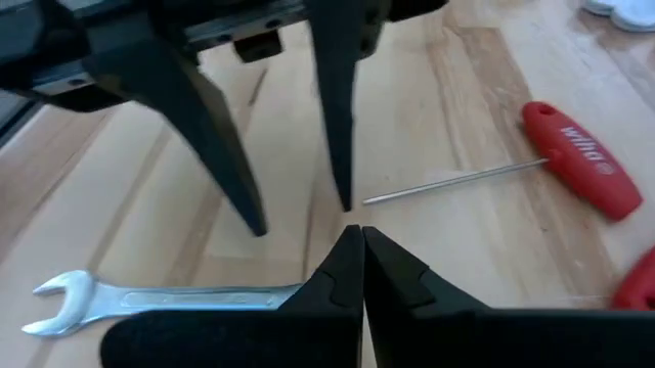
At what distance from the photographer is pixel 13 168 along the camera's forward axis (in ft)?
0.593

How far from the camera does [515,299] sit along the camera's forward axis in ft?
0.429

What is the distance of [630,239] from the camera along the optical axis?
146 mm

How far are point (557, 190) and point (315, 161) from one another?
0.405 feet

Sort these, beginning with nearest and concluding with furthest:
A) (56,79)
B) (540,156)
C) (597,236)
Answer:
(56,79) → (597,236) → (540,156)

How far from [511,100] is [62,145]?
10.78 inches

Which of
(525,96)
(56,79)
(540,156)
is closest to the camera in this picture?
(56,79)

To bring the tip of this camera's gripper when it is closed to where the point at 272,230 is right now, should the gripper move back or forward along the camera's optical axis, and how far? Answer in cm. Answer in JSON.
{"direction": "forward", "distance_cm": 4.4}

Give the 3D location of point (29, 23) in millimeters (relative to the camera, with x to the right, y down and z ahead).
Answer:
(-92, -49, 100)

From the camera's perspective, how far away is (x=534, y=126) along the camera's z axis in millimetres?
183

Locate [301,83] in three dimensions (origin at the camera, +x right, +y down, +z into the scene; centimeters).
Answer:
(-2.1, -7.0, 22.7)

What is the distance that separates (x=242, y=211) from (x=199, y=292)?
0.136 ft

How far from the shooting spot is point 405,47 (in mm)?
253

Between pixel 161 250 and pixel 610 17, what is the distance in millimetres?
373

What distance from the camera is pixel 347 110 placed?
11.8 centimetres

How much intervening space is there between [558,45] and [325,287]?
285 millimetres

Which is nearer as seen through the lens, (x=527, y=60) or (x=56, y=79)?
(x=56, y=79)

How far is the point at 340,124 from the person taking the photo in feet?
0.389

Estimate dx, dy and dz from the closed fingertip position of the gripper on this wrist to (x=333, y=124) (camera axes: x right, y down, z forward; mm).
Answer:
(-10, -41, 9)

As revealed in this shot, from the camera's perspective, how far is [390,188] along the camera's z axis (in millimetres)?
167

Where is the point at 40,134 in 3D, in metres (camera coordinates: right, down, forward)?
(-0.176, -0.031, 0.198)

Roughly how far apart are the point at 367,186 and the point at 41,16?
0.449ft

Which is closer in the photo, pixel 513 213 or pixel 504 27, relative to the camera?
pixel 513 213

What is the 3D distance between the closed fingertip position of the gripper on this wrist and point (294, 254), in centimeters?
4.7

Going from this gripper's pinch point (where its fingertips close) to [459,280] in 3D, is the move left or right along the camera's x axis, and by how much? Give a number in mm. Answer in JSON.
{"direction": "right", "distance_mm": 42}

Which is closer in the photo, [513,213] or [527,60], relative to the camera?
[513,213]

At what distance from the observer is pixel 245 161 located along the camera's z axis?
12.6 cm
